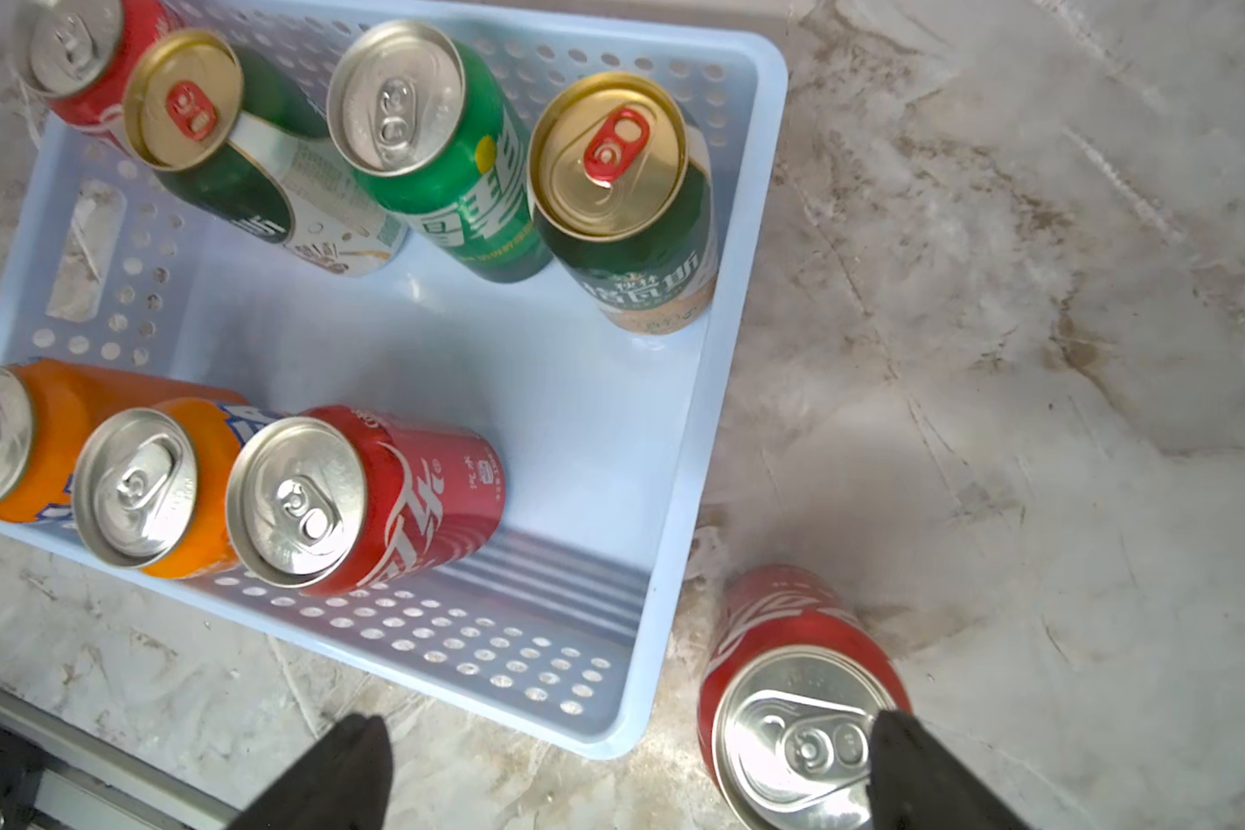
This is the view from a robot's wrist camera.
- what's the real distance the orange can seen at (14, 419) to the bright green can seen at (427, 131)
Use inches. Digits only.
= 8
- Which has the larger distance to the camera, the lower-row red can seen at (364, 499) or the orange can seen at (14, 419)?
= orange can
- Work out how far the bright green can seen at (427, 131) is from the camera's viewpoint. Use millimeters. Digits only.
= 208
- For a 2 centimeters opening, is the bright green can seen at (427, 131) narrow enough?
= no
